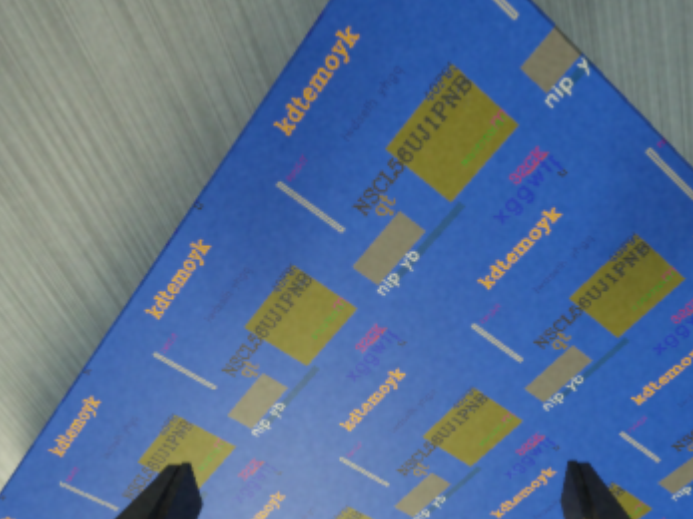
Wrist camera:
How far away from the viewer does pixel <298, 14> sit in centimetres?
About 16.4 cm.
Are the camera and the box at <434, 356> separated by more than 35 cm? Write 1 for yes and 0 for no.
0
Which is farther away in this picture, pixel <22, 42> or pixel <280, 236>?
Pixel <22, 42>.
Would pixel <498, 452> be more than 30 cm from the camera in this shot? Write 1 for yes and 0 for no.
0
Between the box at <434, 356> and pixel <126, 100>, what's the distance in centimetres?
About 11.0 cm.
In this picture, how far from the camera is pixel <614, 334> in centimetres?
About 14.5 cm.
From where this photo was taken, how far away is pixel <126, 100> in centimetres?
About 17.9 cm.
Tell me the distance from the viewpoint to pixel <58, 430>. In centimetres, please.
About 17.6 cm.
